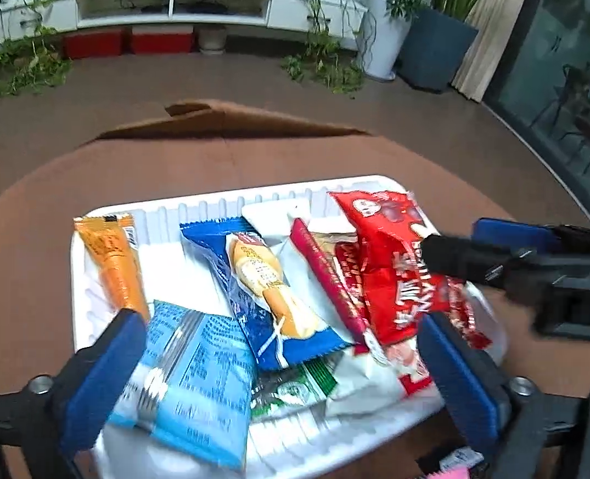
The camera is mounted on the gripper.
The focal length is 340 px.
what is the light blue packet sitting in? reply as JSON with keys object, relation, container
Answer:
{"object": "light blue packet", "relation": "in", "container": "white tray"}
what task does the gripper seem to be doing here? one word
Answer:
picking
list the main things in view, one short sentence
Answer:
Gripper jaws, a white tray of wrapped snacks on a brown surface, and potted plants and a white cabinet in the background.
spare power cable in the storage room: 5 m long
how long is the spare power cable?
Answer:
5 m
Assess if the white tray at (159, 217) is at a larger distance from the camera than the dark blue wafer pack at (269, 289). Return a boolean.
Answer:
true
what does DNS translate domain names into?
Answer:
IP addresses
